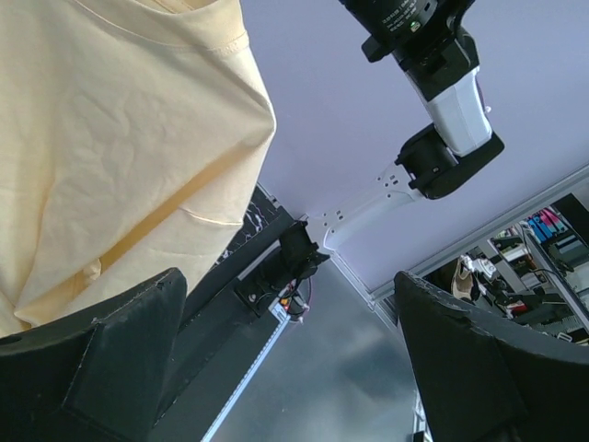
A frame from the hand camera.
Is it point 354,317 or point 569,46 that's farther from the camera?
1. point 569,46 2. point 354,317
-> 2
Depth check: is point 397,327 in front of point 290,279 from the camera's point of view?
1. No 2. Yes
-> 1
In this picture, how far from the camera is point 465,309?
1. 10 cm 2. 7 cm
-> 1
What's the range from the camera to point 379,128?
1. 174 cm 2. 85 cm 3. 352 cm
-> 2
I want to know how far point 465,309 is from point 569,46.
1. 172 cm 2. 83 cm
-> 2
What is the depth value of point 343,404?
1. 68 cm 2. 33 cm
-> 1
dist point 354,317 to point 379,128?
1. 80 cm 2. 46 cm
-> 2
